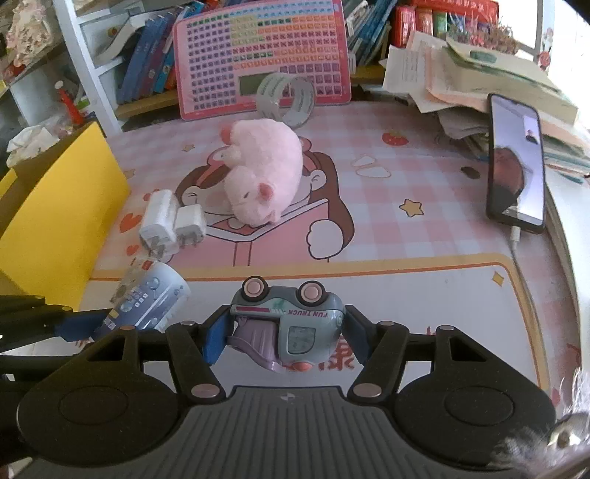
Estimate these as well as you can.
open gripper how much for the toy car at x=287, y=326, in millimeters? 47 millimeters
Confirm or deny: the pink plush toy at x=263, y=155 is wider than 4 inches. no
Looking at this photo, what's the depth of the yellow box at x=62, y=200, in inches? 8.4 inches
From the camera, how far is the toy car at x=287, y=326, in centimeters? 11.7 centimeters
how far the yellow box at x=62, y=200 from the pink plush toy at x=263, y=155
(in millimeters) 214 millimeters
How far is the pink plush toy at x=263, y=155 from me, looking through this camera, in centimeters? 23.2 centimeters
